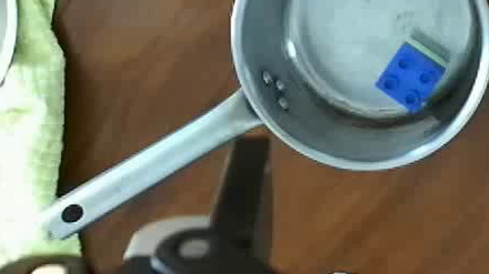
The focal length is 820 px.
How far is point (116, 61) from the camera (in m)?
0.592
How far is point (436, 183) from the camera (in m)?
0.562
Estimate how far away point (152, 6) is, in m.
0.576
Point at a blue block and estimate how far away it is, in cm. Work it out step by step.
Location: (410, 78)
Endpoints: (395, 100), (426, 54)
Span in the image = √((426 − 395)² + (100 − 54)²) = 55 px
Physical span ≈ 3.4 cm
Depth = focal length × physical span / span in the image = 820 × 3.4 / 55 = 50.7 cm
